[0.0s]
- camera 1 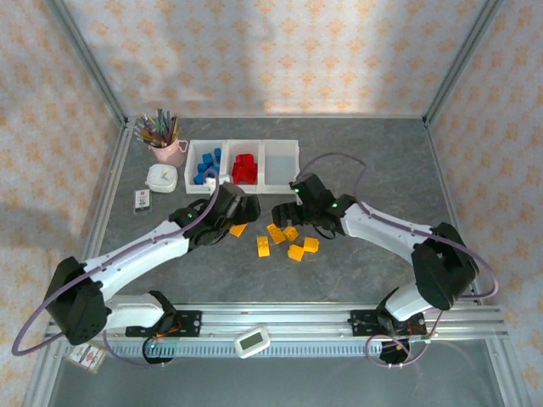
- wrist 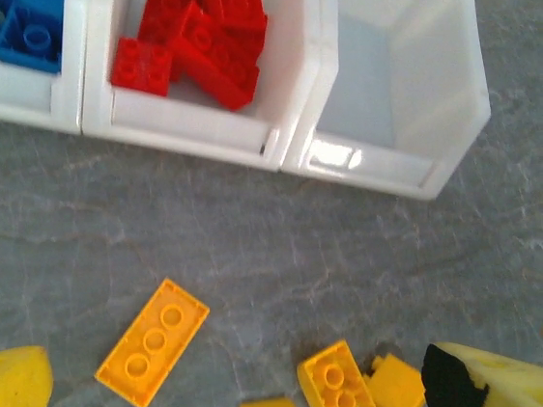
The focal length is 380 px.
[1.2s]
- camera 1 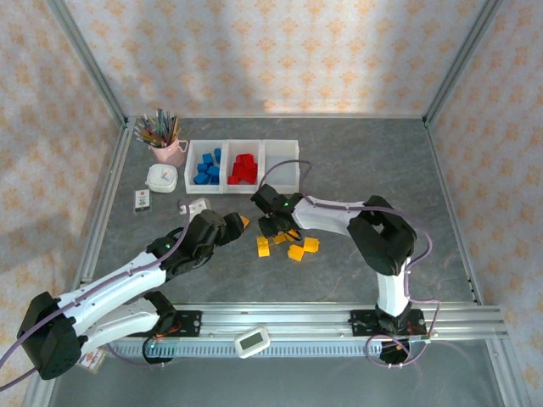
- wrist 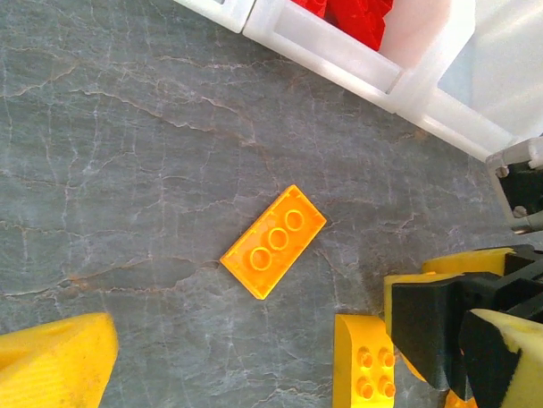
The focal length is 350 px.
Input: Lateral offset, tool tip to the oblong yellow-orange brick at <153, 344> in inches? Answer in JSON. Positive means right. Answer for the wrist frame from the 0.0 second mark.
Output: {"right_in": -1.8}
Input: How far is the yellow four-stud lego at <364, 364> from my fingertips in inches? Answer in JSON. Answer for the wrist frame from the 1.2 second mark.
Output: {"answer_in": 5.2}
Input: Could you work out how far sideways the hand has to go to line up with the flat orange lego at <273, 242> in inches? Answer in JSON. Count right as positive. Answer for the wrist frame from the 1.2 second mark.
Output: {"right_in": -0.3}
